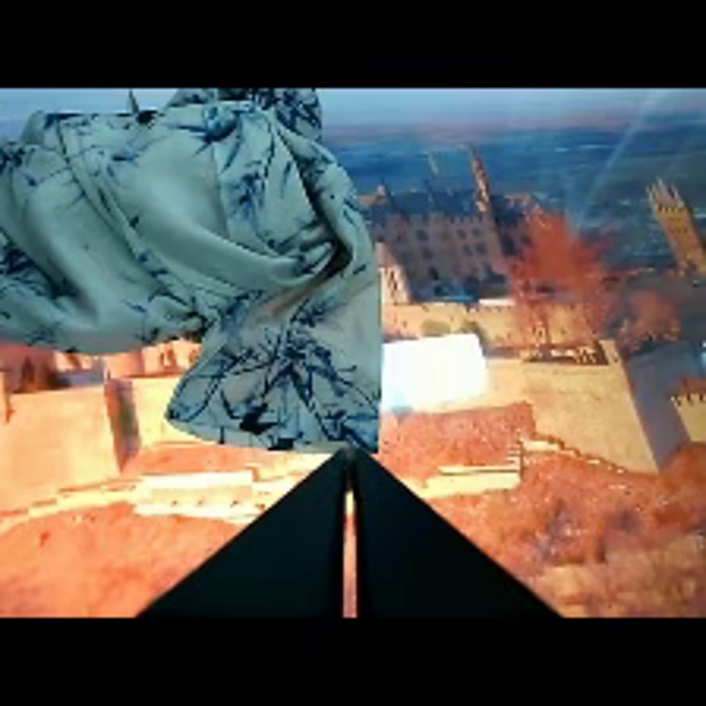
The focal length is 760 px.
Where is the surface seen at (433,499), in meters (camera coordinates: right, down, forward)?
(0.075, 0.097, 0.545)

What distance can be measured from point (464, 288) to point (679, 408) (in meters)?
0.20

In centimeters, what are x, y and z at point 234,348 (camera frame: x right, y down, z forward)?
(-6.9, -1.2, 55.5)

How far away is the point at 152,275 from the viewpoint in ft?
1.81

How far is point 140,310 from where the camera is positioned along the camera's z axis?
1.770 ft

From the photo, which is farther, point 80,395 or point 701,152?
point 701,152

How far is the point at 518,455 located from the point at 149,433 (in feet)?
0.90

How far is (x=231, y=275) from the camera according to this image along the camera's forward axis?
560mm

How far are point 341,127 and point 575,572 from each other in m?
0.41

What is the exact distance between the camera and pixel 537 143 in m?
0.71

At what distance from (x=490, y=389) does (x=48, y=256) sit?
34.5 cm

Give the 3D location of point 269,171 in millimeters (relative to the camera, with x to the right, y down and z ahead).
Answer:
(-43, -140, 549)

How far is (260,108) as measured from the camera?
1.847 ft

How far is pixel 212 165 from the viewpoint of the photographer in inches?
21.33

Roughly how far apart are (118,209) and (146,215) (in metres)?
0.02

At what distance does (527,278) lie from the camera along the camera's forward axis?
2.105 ft

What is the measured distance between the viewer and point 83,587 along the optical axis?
478 millimetres

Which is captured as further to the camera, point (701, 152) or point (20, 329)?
point (701, 152)

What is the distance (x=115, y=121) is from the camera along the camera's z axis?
1.834 ft

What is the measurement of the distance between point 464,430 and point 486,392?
38 millimetres
